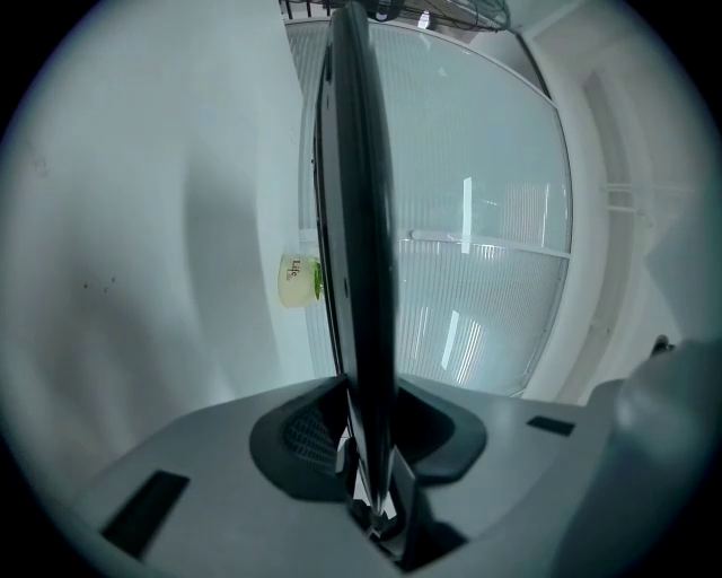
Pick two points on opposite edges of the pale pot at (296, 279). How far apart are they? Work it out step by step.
Actual size ~ 11.4 cm
Edge pixels: (297, 255), (297, 306)
Size in pixels = 306 - 255 = 51 px
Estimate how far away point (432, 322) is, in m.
0.663
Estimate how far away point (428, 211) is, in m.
0.532
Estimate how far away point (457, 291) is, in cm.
63.4
